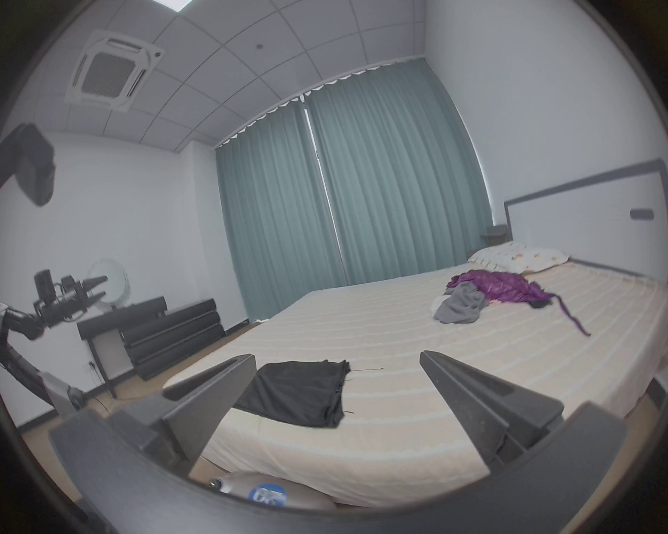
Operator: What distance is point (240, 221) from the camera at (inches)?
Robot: Its depth is about 93.4 in.
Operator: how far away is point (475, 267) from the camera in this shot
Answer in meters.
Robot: The depth is 1.124 m.
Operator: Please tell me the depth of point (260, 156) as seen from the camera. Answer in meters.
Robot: The camera is 2.112 m from point (260, 156).
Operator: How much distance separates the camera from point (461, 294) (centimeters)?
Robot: It's 57.9 cm away.
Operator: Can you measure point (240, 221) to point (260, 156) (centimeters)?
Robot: My estimate is 95.6 cm.
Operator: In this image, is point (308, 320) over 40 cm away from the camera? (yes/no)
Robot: Yes.
